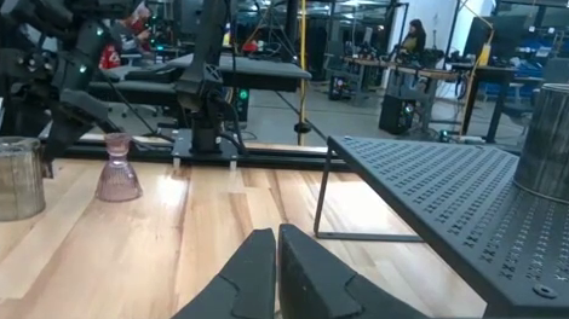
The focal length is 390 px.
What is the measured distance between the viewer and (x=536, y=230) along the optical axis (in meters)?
0.281

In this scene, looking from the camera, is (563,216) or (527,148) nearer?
(563,216)

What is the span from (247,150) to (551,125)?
50.8 cm

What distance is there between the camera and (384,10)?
13.955 feet

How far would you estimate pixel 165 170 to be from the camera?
67.8 cm

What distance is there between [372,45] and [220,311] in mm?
4510

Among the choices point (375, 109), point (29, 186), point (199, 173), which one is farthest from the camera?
point (375, 109)

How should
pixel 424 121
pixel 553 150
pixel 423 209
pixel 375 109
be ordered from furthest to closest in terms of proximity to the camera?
pixel 375 109, pixel 424 121, pixel 553 150, pixel 423 209

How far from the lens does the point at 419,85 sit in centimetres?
375.5

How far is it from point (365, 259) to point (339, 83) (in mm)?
3978

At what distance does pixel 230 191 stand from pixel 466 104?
296.5 centimetres

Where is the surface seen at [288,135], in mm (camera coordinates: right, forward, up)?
(19, 2680, 157)

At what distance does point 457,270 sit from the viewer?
0.233m

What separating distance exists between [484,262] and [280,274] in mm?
179

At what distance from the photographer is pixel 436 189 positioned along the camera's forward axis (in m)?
0.338

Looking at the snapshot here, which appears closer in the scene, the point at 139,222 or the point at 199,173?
the point at 139,222

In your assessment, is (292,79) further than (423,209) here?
Yes

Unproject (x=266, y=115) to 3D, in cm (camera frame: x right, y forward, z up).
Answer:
(-15.6, 328.7, 36.5)

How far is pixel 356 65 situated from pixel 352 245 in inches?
157.10

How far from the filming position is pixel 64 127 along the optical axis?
48.3 centimetres

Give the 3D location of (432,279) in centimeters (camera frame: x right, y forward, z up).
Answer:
(16.5, 45.5, -13.6)

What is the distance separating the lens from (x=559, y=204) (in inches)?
13.40

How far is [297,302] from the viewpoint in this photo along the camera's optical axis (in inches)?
3.26
